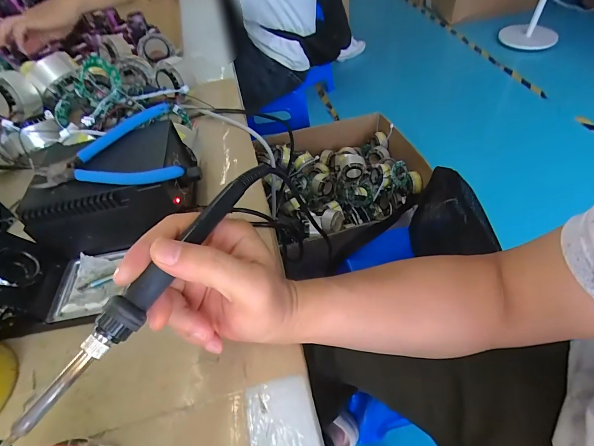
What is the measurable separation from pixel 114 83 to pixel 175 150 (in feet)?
0.670

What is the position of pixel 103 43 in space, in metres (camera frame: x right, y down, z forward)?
(-0.356, -0.330, 0.597)

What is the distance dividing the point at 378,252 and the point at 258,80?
67.5 cm

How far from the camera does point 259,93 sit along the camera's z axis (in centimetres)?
107.8

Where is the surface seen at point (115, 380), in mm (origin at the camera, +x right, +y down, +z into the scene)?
(-148, 129, 264)

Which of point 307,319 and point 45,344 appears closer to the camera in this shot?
point 307,319

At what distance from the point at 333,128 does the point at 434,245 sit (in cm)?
58.3

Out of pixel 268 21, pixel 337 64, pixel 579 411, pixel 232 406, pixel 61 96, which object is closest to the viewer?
pixel 232 406

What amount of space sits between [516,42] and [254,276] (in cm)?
252.2

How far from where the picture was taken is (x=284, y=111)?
1.228 meters

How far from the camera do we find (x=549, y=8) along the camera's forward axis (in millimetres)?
1905

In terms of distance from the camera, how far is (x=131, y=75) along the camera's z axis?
1.843 ft

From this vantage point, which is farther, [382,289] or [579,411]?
[579,411]

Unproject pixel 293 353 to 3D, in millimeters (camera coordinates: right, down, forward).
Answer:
(-3, 109, 270)

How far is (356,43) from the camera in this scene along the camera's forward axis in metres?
2.192

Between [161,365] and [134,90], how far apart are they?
1.375 feet

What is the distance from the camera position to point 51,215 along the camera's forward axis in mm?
290

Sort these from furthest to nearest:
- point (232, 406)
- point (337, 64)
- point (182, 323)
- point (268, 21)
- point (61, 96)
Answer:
point (337, 64)
point (268, 21)
point (61, 96)
point (232, 406)
point (182, 323)

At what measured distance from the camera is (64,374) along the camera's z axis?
16.6cm

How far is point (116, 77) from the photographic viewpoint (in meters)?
0.457

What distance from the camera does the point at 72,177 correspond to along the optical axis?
0.982 feet

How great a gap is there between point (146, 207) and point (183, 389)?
6.45 inches

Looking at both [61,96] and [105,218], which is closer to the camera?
[105,218]
